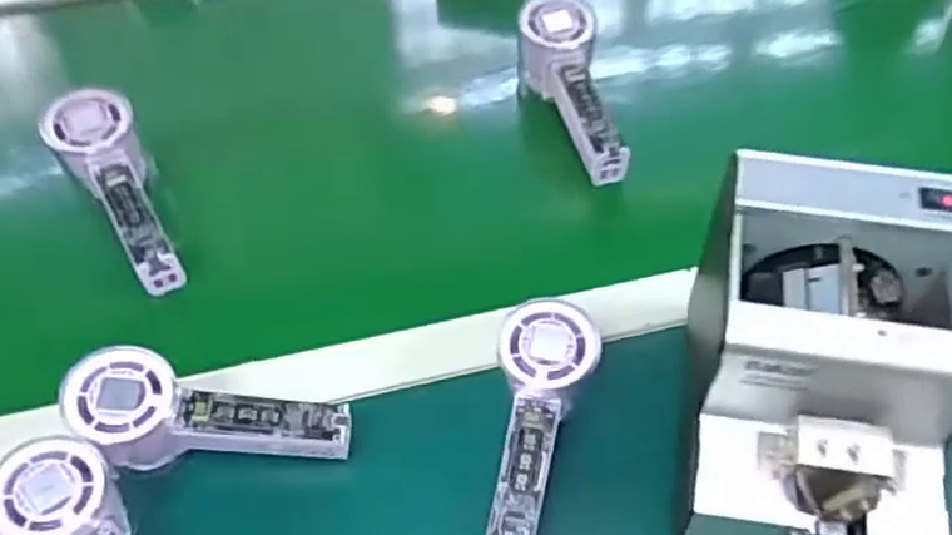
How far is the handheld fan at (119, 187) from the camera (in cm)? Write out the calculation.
Opposite edges: (57, 97), (185, 286)
True size ≈ 15.2 cm
Size in pixels = √((185 − 57)² + (286 − 97)²) = 228 px
Focal length ≈ 890 px
Depth = focal length × true size / size in pixels = 890 × 15.2 / 228 = 59.3 cm
